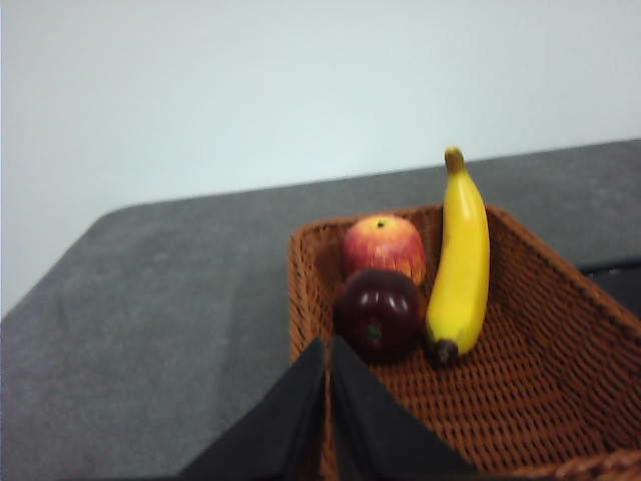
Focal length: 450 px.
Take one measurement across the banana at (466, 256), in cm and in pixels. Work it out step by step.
Physical size: about 3.6 cm
Edges: (441, 254), (488, 259)
Apparent size = sqrt((488 - 441)^2 + (259 - 254)^2) = 47 px
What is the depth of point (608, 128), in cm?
76.0
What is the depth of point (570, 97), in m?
0.727
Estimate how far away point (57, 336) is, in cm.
41.2
